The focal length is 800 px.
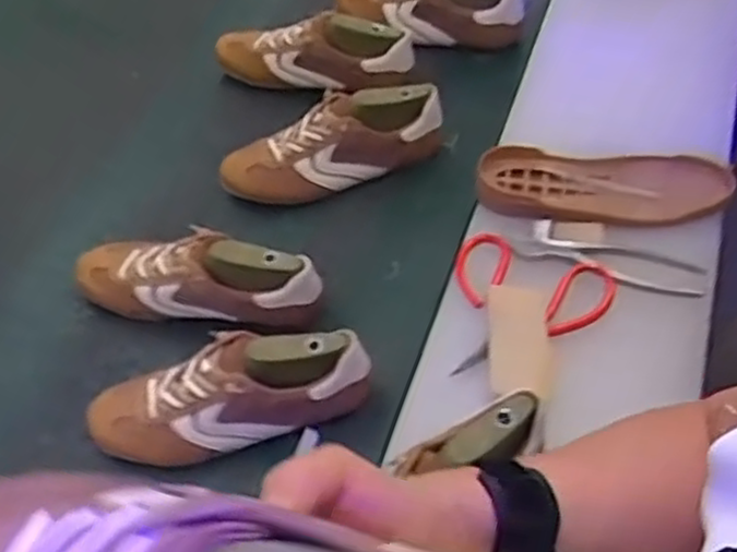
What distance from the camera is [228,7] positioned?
1375 millimetres

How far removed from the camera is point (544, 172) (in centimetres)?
85.2

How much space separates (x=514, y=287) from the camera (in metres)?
0.777

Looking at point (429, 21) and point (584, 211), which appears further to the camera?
point (429, 21)

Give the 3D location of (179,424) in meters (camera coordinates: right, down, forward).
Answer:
(-0.174, 0.138, 0.745)

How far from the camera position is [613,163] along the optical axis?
84.4cm

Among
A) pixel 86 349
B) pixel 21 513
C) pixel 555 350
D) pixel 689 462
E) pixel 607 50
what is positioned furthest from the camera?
pixel 607 50

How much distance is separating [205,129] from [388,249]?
360mm

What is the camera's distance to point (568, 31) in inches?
49.12

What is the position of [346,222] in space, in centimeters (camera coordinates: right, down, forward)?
(-2.5, -6.2, 92.3)

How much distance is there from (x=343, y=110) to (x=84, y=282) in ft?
1.112

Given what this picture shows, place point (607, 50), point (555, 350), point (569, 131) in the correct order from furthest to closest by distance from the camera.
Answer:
1. point (569, 131)
2. point (607, 50)
3. point (555, 350)

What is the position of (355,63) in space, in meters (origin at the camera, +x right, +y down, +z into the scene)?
(-0.017, -0.269, 1.019)

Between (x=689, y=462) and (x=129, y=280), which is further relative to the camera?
(x=129, y=280)

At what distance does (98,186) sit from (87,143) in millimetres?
68

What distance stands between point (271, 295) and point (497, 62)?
51.9 centimetres

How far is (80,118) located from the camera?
1.120m

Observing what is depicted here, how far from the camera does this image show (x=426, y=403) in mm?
729

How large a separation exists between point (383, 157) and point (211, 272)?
10.59 inches

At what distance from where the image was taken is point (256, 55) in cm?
105.6

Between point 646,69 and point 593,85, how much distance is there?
0.096 m

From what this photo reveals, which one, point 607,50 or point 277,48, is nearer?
point 277,48

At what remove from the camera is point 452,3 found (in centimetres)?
106.5
